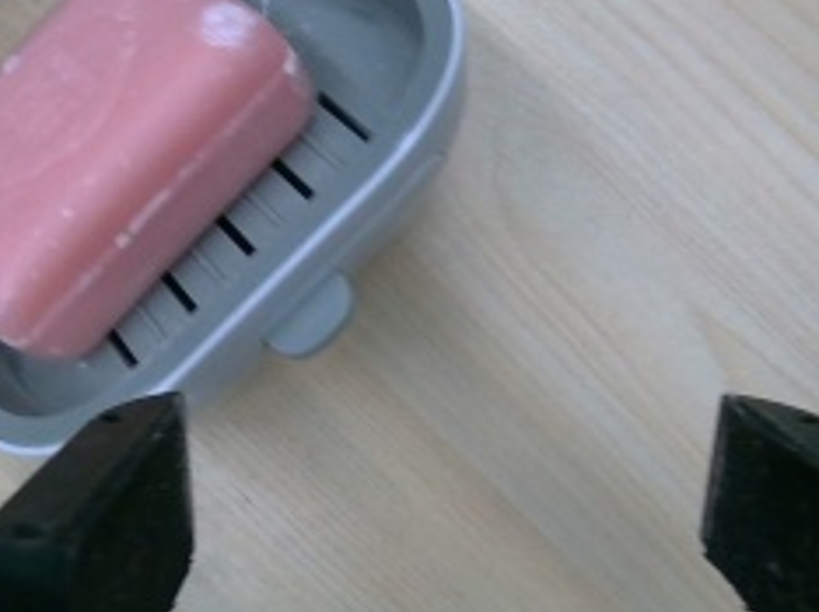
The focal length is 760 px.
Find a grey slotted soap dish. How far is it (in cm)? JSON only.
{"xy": [386, 134], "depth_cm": 14.6}
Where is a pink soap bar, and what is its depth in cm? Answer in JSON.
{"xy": [103, 159], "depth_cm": 14.3}
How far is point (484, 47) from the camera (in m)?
0.198
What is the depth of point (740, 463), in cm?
9.2
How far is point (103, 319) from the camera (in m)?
0.155
